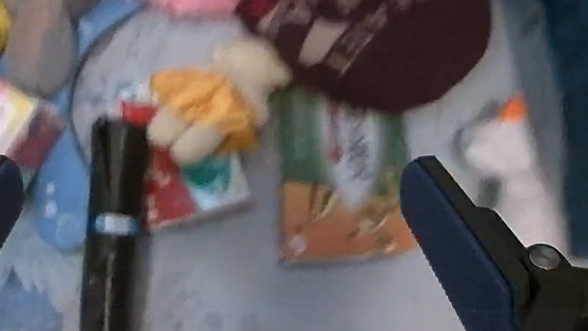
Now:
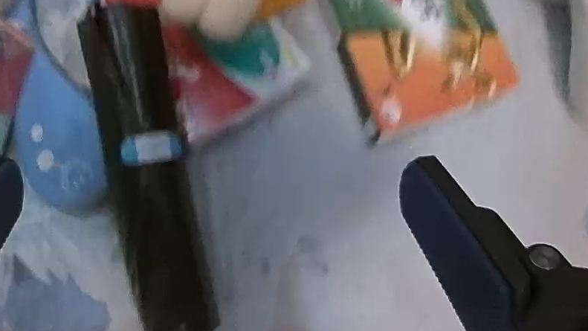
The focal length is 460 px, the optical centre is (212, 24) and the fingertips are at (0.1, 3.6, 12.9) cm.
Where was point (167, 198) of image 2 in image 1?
[116, 259]
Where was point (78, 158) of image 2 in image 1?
[72, 213]
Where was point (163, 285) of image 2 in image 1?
[98, 313]
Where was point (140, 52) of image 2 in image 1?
[126, 158]
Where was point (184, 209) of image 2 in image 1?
[127, 270]
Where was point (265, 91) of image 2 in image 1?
[210, 206]
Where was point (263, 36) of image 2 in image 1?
[222, 165]
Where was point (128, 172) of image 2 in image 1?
[96, 236]
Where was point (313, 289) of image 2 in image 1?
out of view
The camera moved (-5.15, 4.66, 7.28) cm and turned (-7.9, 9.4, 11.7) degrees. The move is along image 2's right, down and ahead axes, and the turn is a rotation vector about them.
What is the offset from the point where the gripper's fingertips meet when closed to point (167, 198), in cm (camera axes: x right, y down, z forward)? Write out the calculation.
Match in image 1: (116, 259)
Lens distortion: significant, but it mostly cancels in the depth
With the camera's turn undone = (116, 259) rotated by (7.9, -9.4, -11.7) degrees = (86, 213)
Parallax in x = 86 - 167 = -81 px
Pixels from centre = 86 - 212 = -126 px
Depth = (focal length · move right - pixels from centre · move ahead) / parallax = (460 · (-5.15) - (-126) · 7.28) / (-81) = (-2369 - (-917.28)) / (-81) = -1451.72 / (-81) = 17.9 cm
Right of the camera ≈ -1.9 cm
Down from the camera ≈ 7.2 cm
From the fingertips = (right, down, depth) - fingertips = (-1.9, 7.2, 17.9) - (0.1, 3.6, 12.9) = (-2.0, 3.6, 5.0) cm
Would the fingertips close on that exact spot? no
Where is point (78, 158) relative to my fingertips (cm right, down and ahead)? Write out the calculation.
Match in image 1: (72, 213)
Lens distortion: too large to triangulate
Depth ≈ 20.3 cm
Right of the camera ≈ -6.3 cm
Down from the camera ≈ 6.3 cm
From the fingertips = (right, down, depth) - fingertips = (-6.3, 6.3, 20.3) - (0.1, 3.6, 12.9) = (-6.4, 2.7, 7.4) cm
Would the fingertips close on that exact spot? no
